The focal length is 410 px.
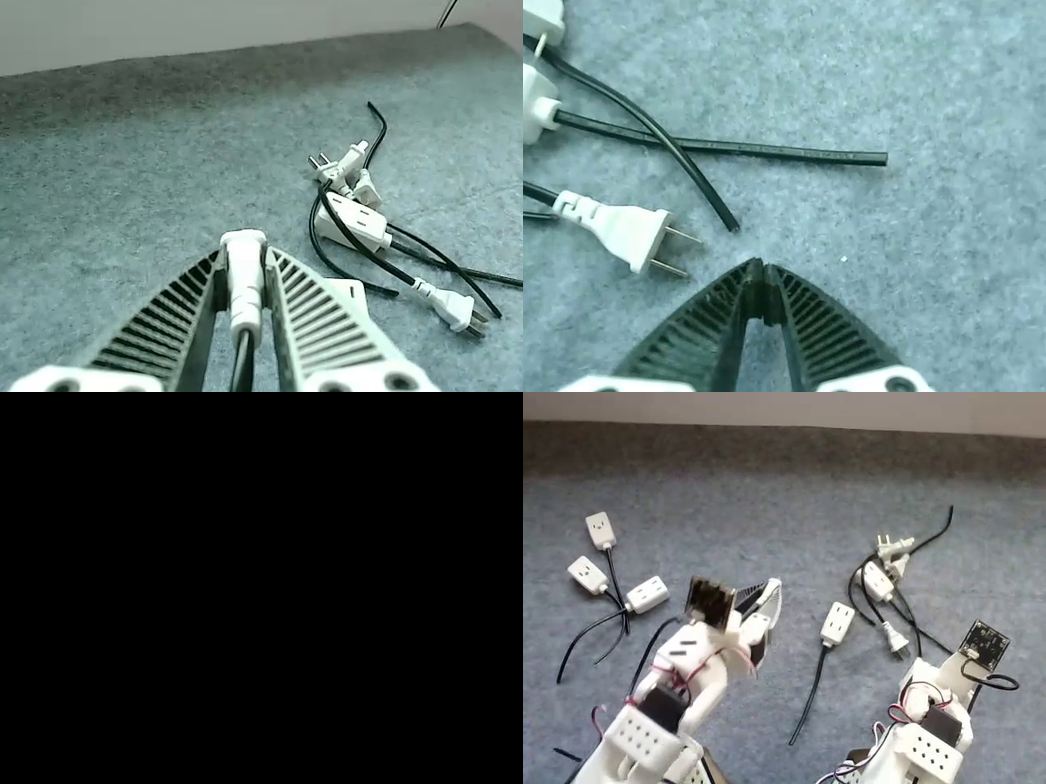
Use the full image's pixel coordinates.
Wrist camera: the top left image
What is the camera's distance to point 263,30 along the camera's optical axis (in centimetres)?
49.5

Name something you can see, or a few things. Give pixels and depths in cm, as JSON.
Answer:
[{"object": "white plug", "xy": [241, 289], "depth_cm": 11.7}]

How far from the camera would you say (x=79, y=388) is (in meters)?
0.071

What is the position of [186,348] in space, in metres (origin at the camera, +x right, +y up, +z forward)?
(-0.016, -0.032, 0.086)

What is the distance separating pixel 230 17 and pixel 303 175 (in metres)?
0.227

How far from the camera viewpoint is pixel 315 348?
8.5 centimetres

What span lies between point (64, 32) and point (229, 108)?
17.6cm

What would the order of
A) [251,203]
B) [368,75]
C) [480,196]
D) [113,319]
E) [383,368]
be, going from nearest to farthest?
[383,368], [113,319], [251,203], [480,196], [368,75]

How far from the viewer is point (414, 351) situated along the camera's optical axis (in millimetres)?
255

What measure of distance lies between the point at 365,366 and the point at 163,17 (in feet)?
1.428

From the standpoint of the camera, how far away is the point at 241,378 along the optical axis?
3.83 inches

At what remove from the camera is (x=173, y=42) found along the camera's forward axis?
1.482 ft

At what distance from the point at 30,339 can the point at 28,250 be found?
6.3cm

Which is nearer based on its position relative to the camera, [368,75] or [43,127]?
[43,127]

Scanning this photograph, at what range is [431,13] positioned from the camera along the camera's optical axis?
60.5cm

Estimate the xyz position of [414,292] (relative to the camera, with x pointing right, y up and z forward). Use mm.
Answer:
(105, -66, 285)

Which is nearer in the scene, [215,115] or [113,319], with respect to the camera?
[113,319]

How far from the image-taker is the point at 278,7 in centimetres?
48.4
